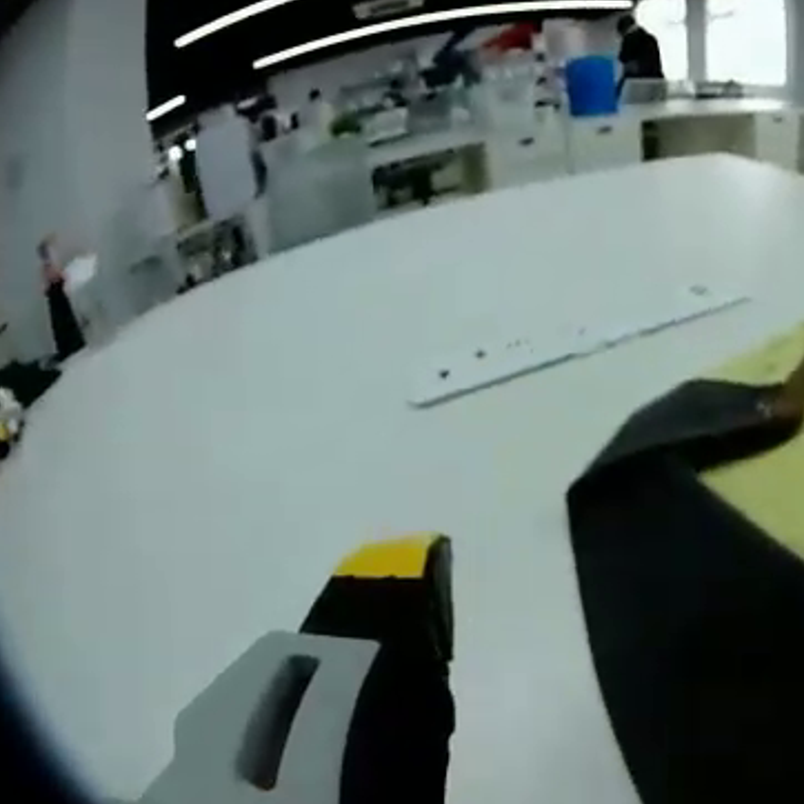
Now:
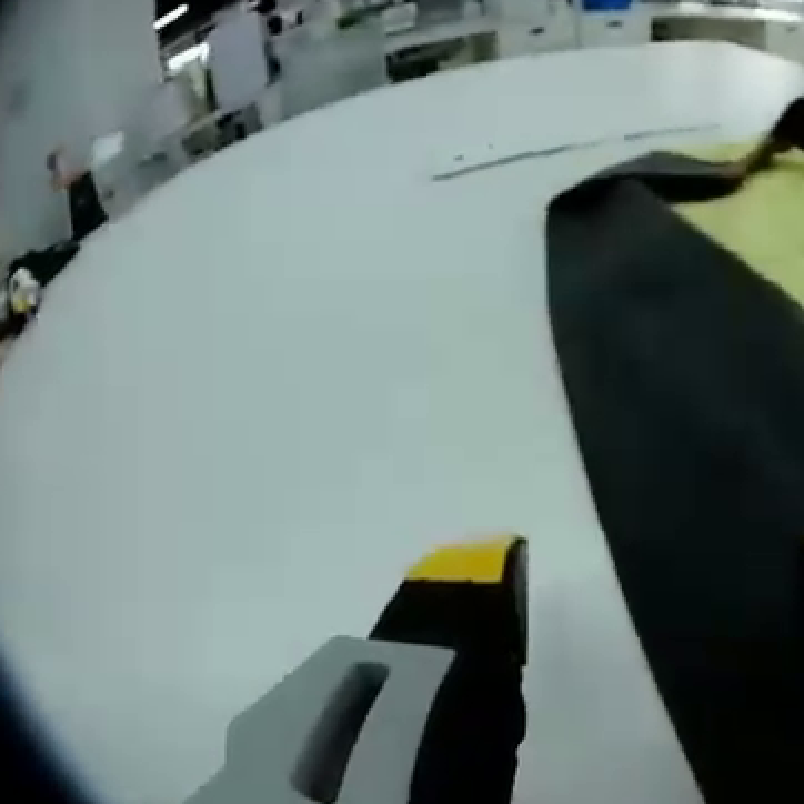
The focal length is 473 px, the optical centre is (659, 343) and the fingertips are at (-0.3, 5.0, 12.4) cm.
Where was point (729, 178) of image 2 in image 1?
[787, 418]
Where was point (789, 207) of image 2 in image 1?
out of view
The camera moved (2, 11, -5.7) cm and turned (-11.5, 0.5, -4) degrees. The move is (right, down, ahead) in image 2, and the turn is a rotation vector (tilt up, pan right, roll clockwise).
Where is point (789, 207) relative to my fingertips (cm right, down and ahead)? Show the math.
Match in image 1: out of view, so can't triangulate
Depth ~ 31.1 cm
Right of the camera ~ 9.1 cm
Down from the camera ~ -9.4 cm
From the fingertips = (right, down, depth) - fingertips = (9.1, -9.4, 31.1) - (-0.3, 5.0, 12.4) = (9.4, -14.4, 18.7) cm
Is that point where the fingertips would close? no
